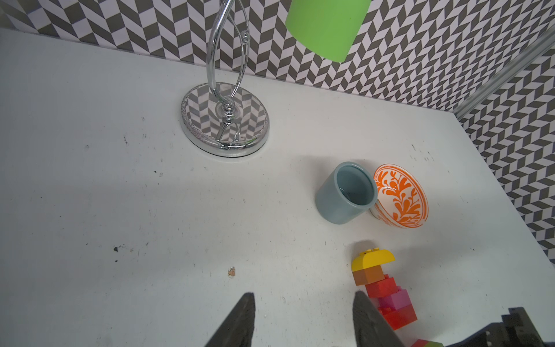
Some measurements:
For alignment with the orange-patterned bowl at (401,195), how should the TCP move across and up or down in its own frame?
It's 20.9 centimetres to the right and 9.8 centimetres down in the gripper's frame.
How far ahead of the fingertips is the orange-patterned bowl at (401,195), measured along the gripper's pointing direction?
27.2 centimetres in the pointing direction.
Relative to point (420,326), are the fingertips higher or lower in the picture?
The fingertips are higher in the picture.
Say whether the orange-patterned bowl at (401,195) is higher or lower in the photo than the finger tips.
In the photo, the orange-patterned bowl at (401,195) appears higher than the finger tips.
